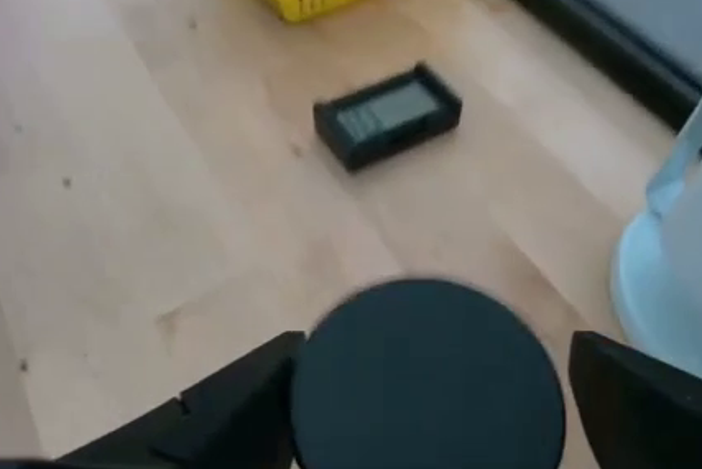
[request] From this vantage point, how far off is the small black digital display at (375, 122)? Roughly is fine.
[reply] I'd say 10 inches.
